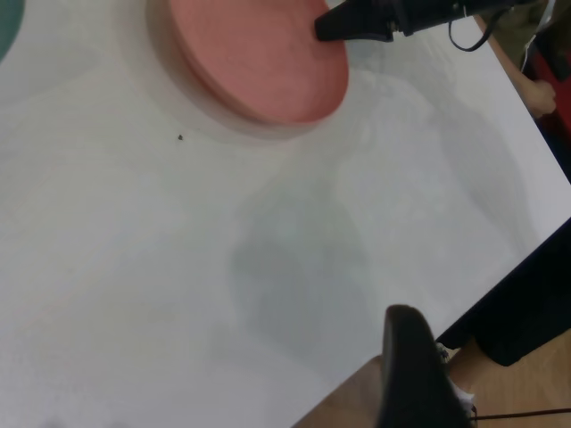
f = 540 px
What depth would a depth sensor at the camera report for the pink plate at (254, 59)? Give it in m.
0.51 m

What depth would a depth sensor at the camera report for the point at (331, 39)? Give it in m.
0.55 m

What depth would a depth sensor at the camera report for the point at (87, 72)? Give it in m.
0.41 m

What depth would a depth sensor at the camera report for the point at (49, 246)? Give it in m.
0.36 m

